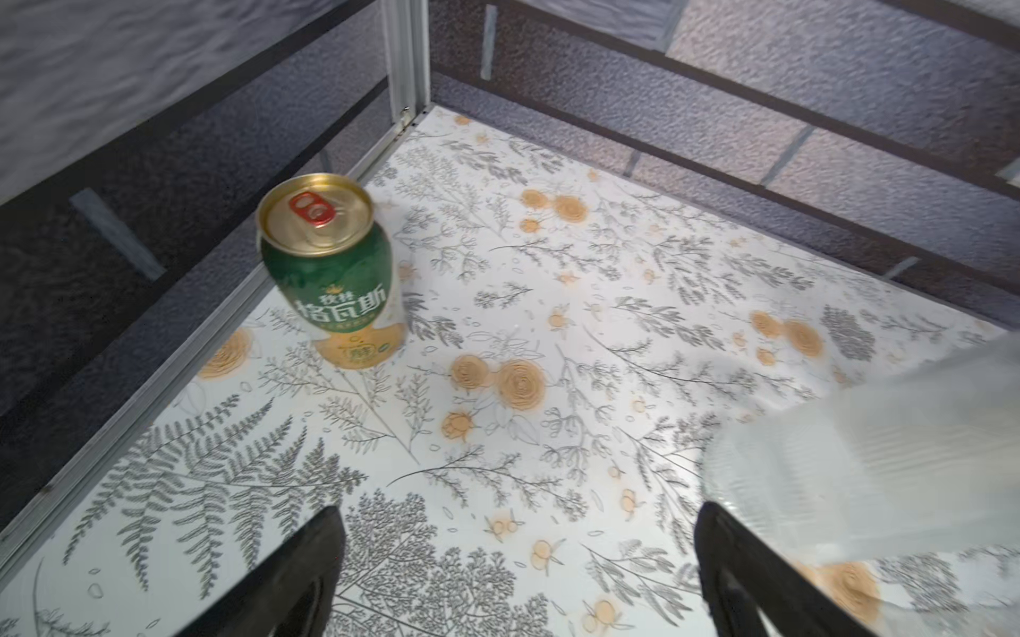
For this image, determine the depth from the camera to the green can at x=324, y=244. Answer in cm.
about 17.3cm

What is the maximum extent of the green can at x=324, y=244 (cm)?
about 11.6cm

